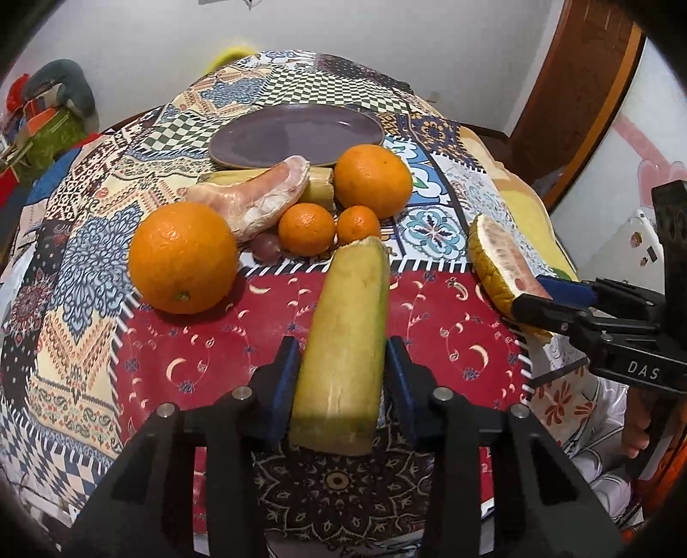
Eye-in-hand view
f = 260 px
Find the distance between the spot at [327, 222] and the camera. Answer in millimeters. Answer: ~163 mm
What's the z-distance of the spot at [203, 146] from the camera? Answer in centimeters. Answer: ~25.2 cm
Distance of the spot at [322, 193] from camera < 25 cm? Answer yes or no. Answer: Yes
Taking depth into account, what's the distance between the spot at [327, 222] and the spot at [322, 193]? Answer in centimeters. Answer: ~3.3 cm
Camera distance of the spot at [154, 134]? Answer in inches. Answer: ~9.3 in
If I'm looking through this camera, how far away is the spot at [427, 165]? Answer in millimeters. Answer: ~254 mm
